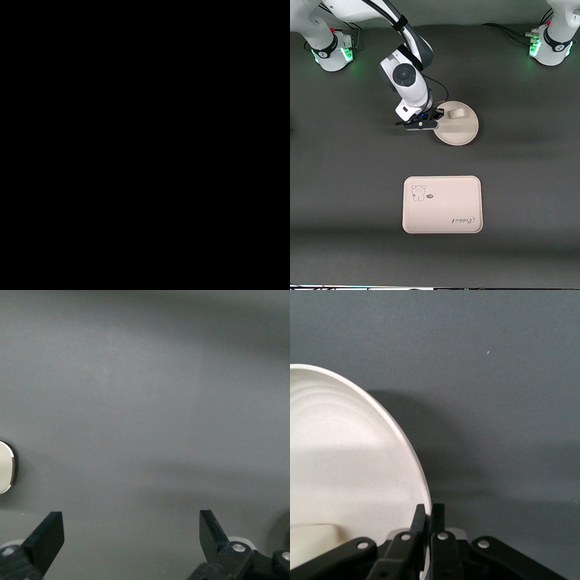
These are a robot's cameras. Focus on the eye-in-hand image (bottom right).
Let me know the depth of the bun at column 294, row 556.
Somewhere near 0.189m.
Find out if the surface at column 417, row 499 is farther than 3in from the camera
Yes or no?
Yes.
